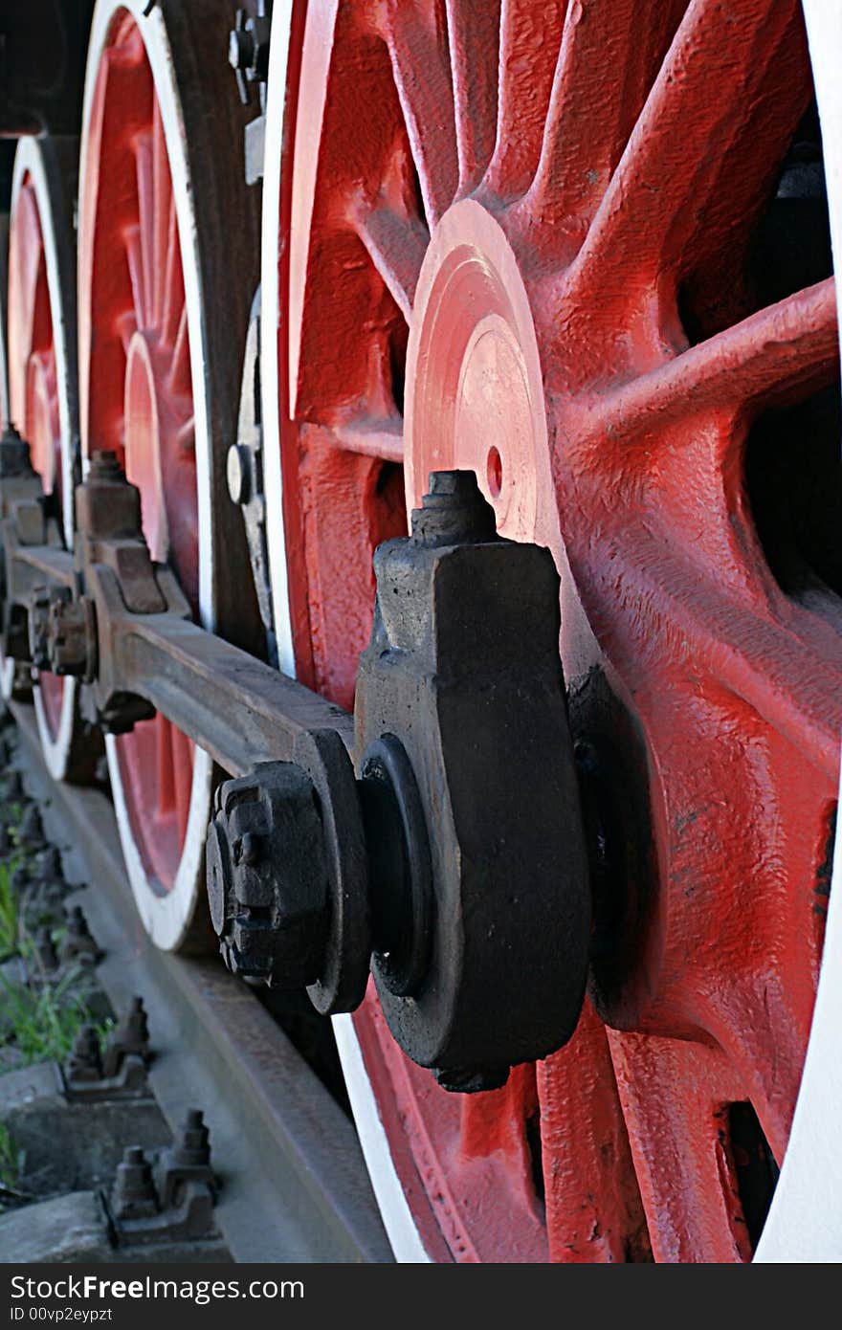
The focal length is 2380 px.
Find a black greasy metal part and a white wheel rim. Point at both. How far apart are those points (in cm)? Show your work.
Black greasy metal part: pixel (483, 786), depth ~ 175.7 cm
White wheel rim: pixel (67, 420), depth ~ 424.2 cm
Difference in the image plane ~ 85.8 cm
Depth difference = 424.2 - 175.7 = 248.5 cm
Distance = sqrt(difference in the image plane**2 + depth difference**2) = sqrt(85.8**2 + 248.5**2) = 262.9 cm
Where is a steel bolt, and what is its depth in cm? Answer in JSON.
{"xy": [268, 876], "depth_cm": 182.9}
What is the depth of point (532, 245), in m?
1.935
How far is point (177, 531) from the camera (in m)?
3.546
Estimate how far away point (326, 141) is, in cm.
241.1
